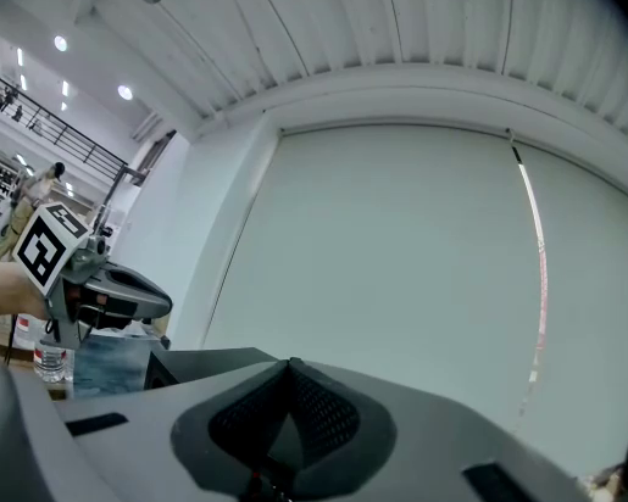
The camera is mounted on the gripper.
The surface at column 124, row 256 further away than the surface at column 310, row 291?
Yes
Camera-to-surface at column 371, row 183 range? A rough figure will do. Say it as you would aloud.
Ninety-seven centimetres
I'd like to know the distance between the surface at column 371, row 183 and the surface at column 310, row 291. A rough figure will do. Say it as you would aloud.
Sixty-six centimetres
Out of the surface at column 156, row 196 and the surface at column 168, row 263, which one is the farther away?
The surface at column 156, row 196
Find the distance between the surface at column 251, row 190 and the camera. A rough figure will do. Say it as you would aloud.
One hundred twenty-one centimetres
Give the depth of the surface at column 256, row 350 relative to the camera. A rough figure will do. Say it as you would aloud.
Fifty-four centimetres
